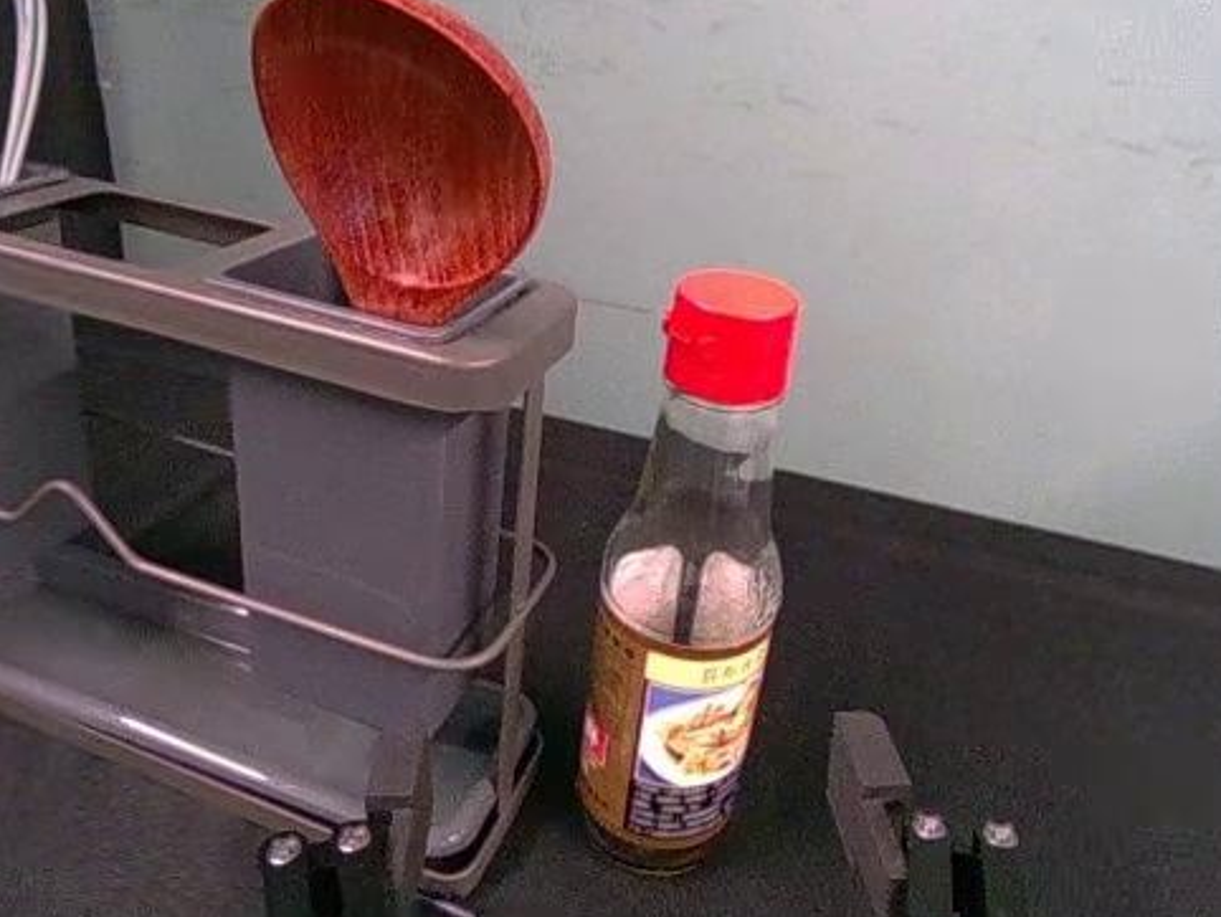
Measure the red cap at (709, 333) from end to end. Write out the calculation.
Real size ≈ 2.8 cm
Opposite edges: (664, 327), (791, 346)
Size in the image = √((791 - 664)² + (346 - 327)²) = 128 px
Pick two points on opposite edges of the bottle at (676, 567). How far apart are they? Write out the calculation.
Real size ≈ 4.5 cm
Opposite edges: (605, 553), (782, 588)
Size in the image = √((782 - 605)² + (588 - 553)²) = 180 px
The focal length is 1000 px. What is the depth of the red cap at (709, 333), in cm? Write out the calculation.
Distance from the camera = focal length × real size / size in the image = 1000 × 2.8 / 128 = 21.9 cm
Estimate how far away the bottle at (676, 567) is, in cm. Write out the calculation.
Distance from the camera = focal length × real size / size in the image = 1000 × 4.5 / 180 = 25.0 cm
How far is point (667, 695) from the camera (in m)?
0.249
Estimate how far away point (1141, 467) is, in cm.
74.4
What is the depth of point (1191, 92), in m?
0.636
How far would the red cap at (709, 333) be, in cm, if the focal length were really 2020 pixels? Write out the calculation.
Distance from the camera = focal length × real size / size in the image = 2020 × 2.8 / 128 = 44.2 cm
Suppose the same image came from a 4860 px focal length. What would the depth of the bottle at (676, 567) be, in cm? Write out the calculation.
Distance from the camera = focal length × real size / size in the image = 4860 × 4.5 / 180 = 121.5 cm
